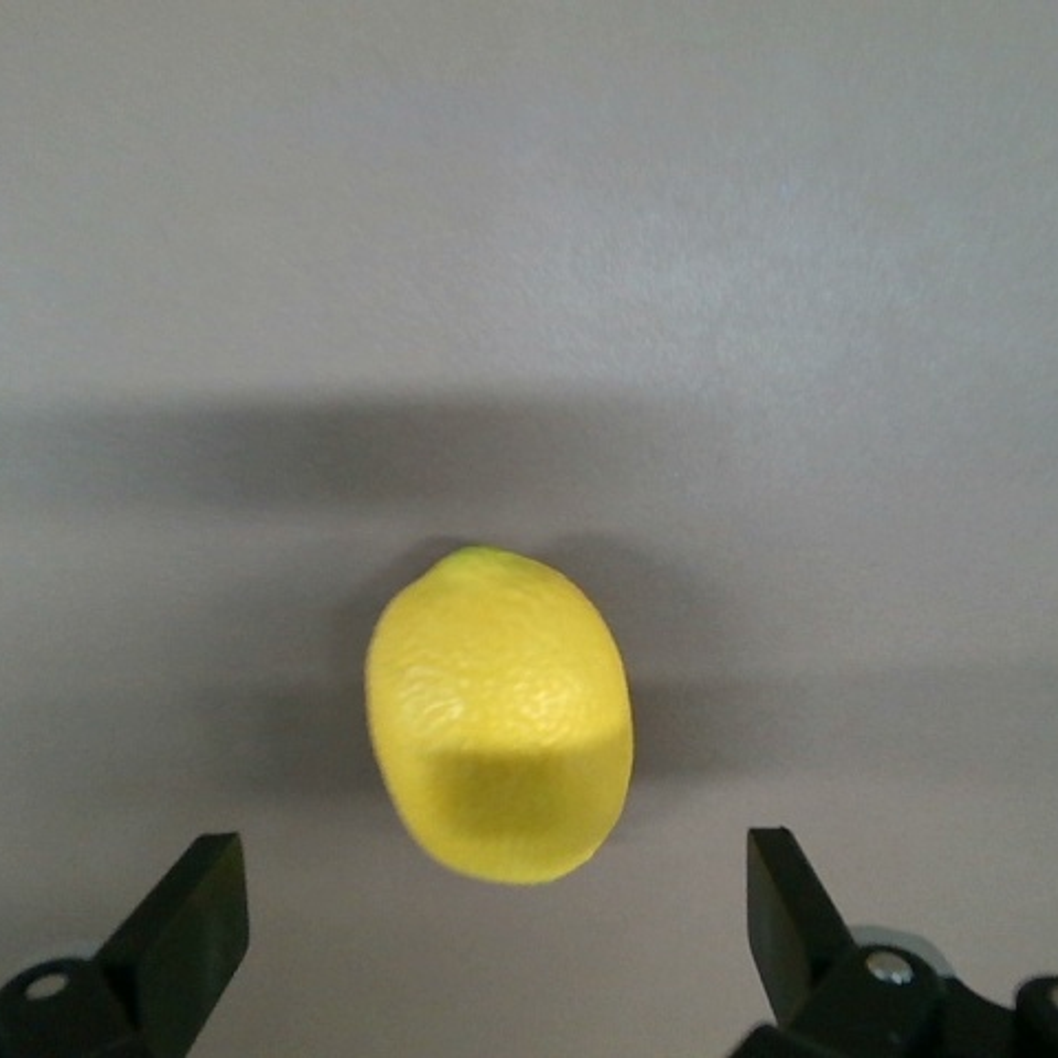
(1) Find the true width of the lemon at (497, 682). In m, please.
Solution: About 0.065 m
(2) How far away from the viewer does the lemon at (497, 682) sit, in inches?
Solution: About 7.9 in
